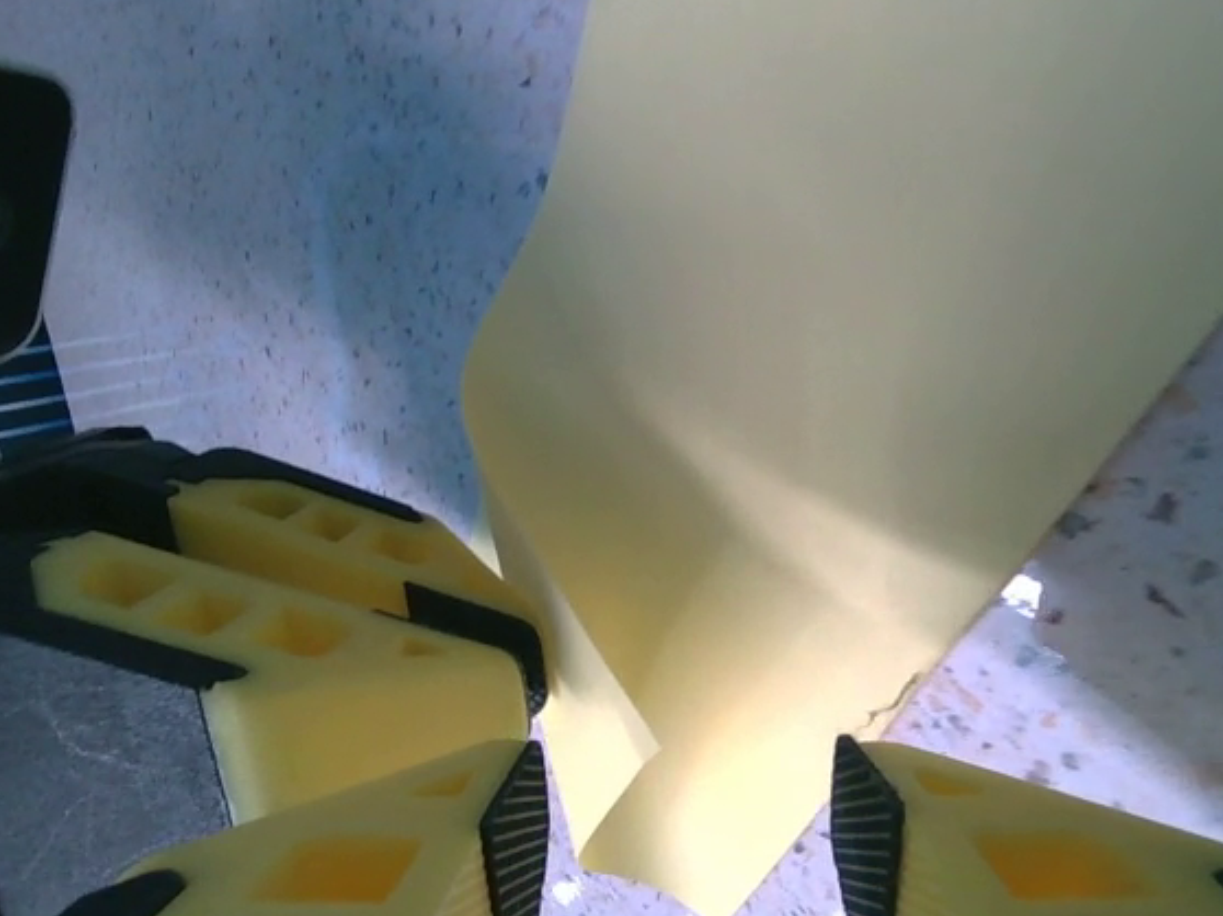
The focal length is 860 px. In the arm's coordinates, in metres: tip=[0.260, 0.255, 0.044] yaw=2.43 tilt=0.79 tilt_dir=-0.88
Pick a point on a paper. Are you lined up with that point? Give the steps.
Paper: pixel (906, 200)
Going straight down, the gripper lands at: (880, 647)
Error right in the picture ≈ -0.001 m
Error up in the picture ≈ 0.059 m
Picture right, in the arm's axes = (cos(yaw), sin(yaw)) = (cos(2.43), sin(2.43)) = (-0.757, 0.653)
Picture up, in the arm's axes = (-sin(yaw), cos(yaw)) = (-0.653, -0.757)
Move = error right * picture right + error up * picture up = -0.001 * (-0.757, 0.653) + 0.059 * (-0.653, -0.757) = (-0.038, -0.045) m
Target = tip + move = (0.260, 0.255) + (-0.038, -0.045) = (0.222, 0.210) m
Distance to move = sqrt((-0.038)^2 + (-0.045)^2) = 0.059 m
Lined up (within 0.02 m)? 0.059 >= 0.02, so no
